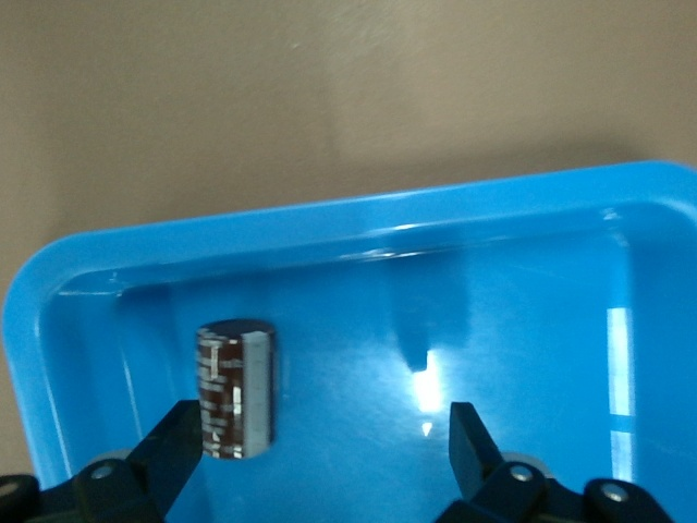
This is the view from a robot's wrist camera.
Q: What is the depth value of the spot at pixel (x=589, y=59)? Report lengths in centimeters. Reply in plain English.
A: Roughly 16.5 centimeters.
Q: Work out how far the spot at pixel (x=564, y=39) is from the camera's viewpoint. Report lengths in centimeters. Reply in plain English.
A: It's about 16.4 centimeters away.
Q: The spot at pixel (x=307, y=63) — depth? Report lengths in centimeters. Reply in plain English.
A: Roughly 16.4 centimeters from the viewpoint.
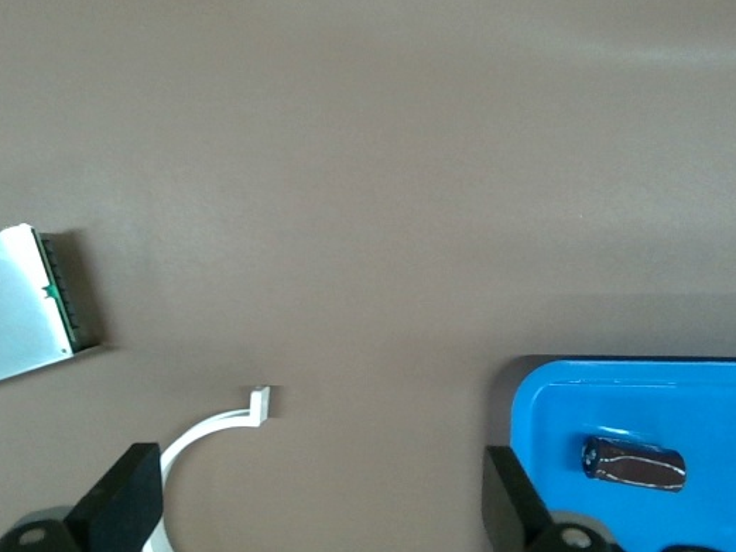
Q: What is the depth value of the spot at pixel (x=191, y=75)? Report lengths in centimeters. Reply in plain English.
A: Roughly 40.3 centimeters.
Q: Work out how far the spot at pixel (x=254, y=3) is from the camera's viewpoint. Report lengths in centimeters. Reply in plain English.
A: It's about 39.8 centimeters away.
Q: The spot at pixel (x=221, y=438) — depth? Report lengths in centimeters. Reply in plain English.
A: Roughly 42.0 centimeters from the viewpoint.
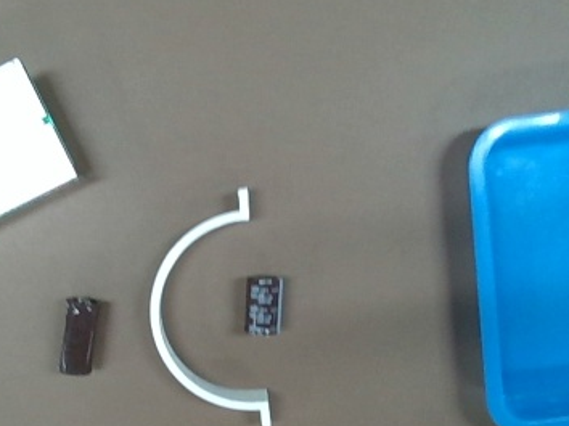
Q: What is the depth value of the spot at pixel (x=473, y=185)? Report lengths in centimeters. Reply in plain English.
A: Roughly 52.0 centimeters.
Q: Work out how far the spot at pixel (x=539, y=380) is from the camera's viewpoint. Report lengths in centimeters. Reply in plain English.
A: It's about 56.0 centimeters away.
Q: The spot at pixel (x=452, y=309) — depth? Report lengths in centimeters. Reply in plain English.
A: Roughly 55.2 centimeters from the viewpoint.
